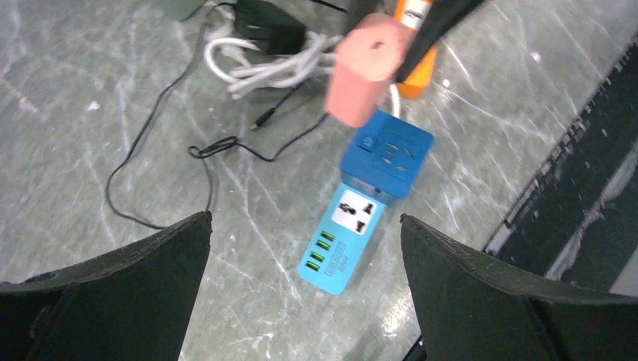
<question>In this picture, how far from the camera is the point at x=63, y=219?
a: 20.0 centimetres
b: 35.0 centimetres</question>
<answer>b</answer>
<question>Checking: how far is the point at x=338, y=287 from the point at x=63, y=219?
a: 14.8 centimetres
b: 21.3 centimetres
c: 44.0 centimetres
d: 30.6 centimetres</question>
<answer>d</answer>
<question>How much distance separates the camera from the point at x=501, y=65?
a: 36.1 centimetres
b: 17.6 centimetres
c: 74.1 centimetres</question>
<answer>a</answer>
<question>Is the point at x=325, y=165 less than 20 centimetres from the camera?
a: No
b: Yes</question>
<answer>a</answer>
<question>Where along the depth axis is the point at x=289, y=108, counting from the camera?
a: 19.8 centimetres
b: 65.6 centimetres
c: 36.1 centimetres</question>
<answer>c</answer>
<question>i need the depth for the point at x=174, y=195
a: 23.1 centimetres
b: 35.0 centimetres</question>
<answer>b</answer>
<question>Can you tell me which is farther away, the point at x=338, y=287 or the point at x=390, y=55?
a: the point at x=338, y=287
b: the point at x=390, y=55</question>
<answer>a</answer>
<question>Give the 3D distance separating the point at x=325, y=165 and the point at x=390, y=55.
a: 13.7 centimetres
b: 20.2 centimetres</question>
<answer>b</answer>
